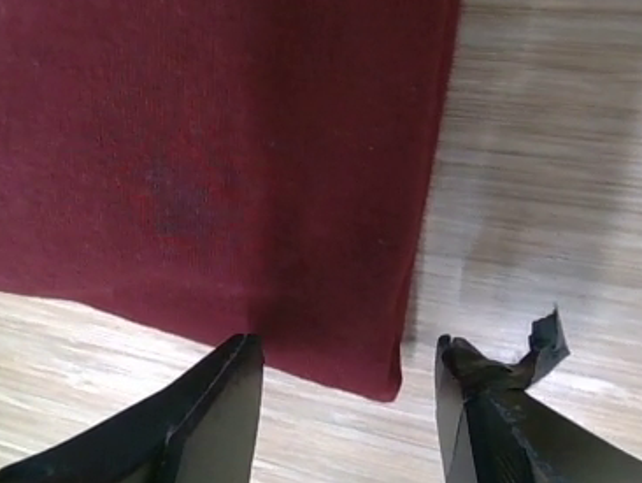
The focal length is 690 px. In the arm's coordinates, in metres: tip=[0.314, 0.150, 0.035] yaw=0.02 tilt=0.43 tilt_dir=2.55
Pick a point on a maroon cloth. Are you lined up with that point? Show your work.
Maroon cloth: pixel (132, 79)
Going straight down, the gripper lands at: (360, 322)
Gap right in the picture ≈ -0.047 m
Gap up in the picture ≈ 0.052 m
Picture right, in the arm's axes = (cos(yaw), sin(yaw)) = (cos(0.02), sin(0.02)) = (1.000, 0.020)
Picture up, in the arm's axes = (-sin(yaw), cos(yaw)) = (-0.020, 1.000)
Move = gap right × picture right + gap up × picture up = -0.047 × (1.000, 0.020) + 0.052 × (-0.020, 1.000) = (-0.048, 0.051) m
Goal = tip + move = (0.314, 0.150) + (-0.048, 0.051) = (0.266, 0.201) m
Length of the move = √((-0.048)² + 0.051²) = 0.070 m
Lined up (within 0.02 m)? 0.070 ≥ 0.02, so no
